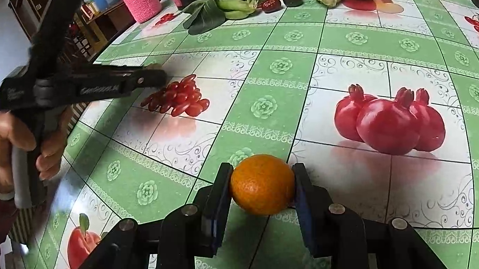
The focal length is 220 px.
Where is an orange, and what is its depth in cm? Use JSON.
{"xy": [262, 182], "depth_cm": 9.7}
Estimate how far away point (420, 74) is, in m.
0.15
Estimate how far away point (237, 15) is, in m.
0.28
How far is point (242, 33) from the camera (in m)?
0.25
